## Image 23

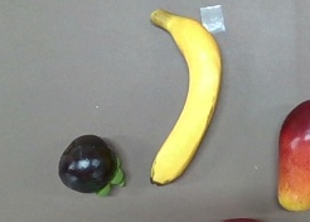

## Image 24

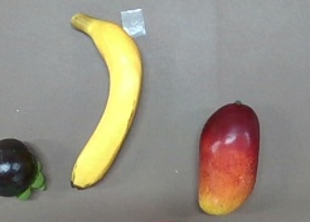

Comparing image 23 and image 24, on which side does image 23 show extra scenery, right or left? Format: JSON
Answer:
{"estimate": "left"}
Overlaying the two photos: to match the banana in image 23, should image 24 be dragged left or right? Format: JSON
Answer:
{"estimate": "right"}
